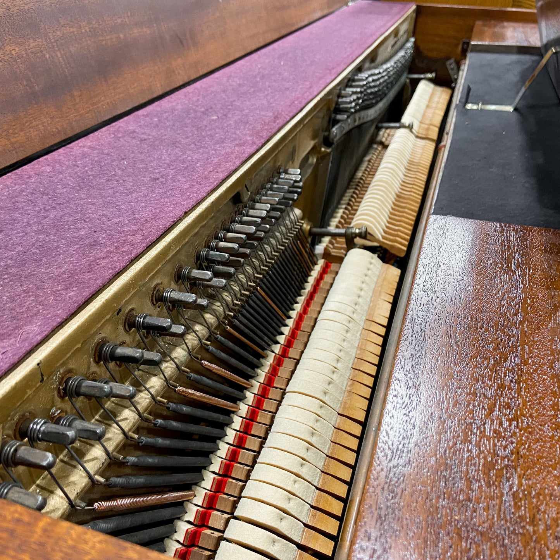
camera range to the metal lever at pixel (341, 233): 0.837 m
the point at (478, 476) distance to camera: 0.507 m
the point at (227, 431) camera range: 0.660 m
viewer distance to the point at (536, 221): 0.672 m
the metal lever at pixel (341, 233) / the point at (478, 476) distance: 0.376 m
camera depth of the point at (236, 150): 0.670 m
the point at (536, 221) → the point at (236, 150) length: 0.256 m
